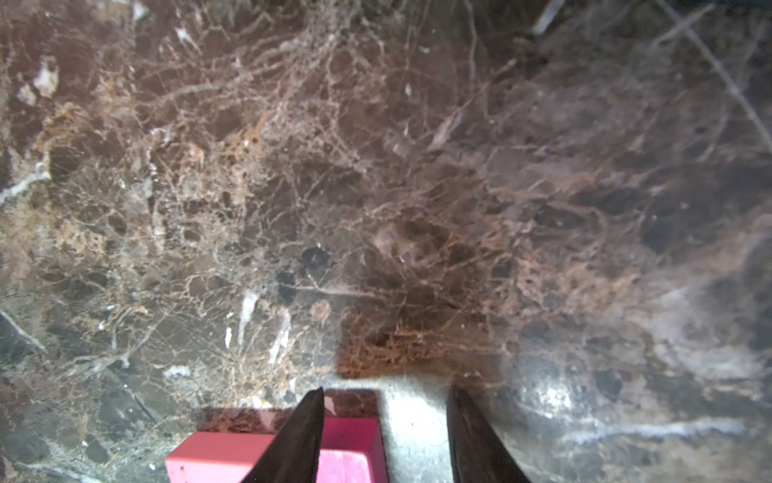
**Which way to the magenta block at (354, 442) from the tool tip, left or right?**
Left.

